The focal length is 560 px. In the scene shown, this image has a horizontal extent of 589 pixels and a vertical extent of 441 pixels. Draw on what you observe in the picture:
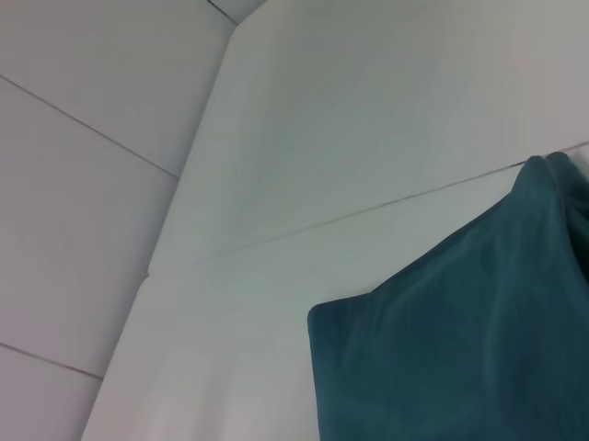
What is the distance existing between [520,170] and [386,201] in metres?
0.142

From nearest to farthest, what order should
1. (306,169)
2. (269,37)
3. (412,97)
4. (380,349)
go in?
(380,349), (412,97), (306,169), (269,37)

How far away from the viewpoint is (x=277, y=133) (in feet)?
2.671

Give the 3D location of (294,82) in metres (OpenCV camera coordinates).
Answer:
(-0.008, -0.214, 0.851)

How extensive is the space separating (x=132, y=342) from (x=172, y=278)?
0.120 meters

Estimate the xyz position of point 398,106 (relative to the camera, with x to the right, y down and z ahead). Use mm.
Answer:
(106, -126, 606)

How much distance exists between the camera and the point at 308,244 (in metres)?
0.616

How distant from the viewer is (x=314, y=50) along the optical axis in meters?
0.847

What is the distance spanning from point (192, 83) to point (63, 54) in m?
0.246

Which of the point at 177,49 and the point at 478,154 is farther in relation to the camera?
the point at 177,49

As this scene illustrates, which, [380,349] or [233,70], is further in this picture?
[233,70]

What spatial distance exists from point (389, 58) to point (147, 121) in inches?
21.66

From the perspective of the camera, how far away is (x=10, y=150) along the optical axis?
0.898 m

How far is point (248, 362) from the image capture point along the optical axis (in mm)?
607

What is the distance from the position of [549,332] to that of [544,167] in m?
0.129

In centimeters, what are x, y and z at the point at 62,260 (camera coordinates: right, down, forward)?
(-38.7, 6.2, 91.4)

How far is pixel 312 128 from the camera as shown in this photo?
0.738 m

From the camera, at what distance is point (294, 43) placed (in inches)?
36.28

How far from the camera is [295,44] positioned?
3.005ft

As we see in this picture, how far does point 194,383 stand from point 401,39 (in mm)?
479

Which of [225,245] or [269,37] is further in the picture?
[269,37]

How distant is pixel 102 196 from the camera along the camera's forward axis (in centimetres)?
97.4

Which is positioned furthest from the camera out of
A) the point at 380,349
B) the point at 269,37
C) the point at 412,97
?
the point at 269,37
